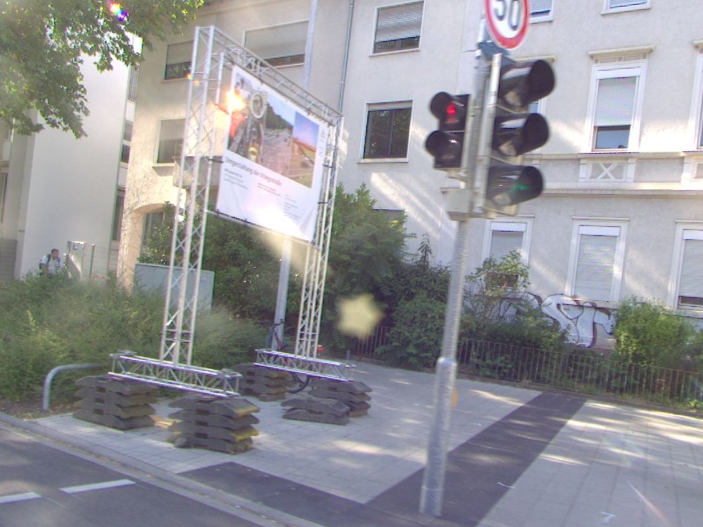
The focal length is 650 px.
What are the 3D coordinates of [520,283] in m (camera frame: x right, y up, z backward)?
(4.55, -0.50, -16.99)

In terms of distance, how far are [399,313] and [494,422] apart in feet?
19.1

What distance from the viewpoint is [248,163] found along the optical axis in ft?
24.5

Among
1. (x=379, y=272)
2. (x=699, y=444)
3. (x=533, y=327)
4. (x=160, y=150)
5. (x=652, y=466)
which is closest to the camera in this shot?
(x=652, y=466)

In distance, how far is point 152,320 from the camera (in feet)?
34.7

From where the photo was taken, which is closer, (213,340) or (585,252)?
(213,340)

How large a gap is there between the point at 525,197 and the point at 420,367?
960cm

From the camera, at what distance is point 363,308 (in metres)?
14.6

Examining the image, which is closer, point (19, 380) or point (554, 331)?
point (19, 380)

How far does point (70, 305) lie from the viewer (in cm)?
1204

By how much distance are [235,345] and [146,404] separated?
12.3ft

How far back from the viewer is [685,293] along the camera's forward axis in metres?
14.4

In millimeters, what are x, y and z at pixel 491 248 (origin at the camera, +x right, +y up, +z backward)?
(3913, 409, -17684)

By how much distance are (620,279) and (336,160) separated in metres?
9.43

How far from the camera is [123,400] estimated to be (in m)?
6.81

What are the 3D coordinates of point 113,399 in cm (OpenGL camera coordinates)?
(-240, -136, -686)

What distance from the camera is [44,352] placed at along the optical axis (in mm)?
7880

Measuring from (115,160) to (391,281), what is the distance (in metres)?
25.2

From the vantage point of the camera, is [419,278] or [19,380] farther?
[419,278]

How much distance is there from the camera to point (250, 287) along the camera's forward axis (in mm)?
16380

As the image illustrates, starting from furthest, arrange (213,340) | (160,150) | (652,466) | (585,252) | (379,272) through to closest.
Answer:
1. (160,150)
2. (585,252)
3. (379,272)
4. (213,340)
5. (652,466)

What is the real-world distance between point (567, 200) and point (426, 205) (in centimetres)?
429

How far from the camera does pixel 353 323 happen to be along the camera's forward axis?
14.7m
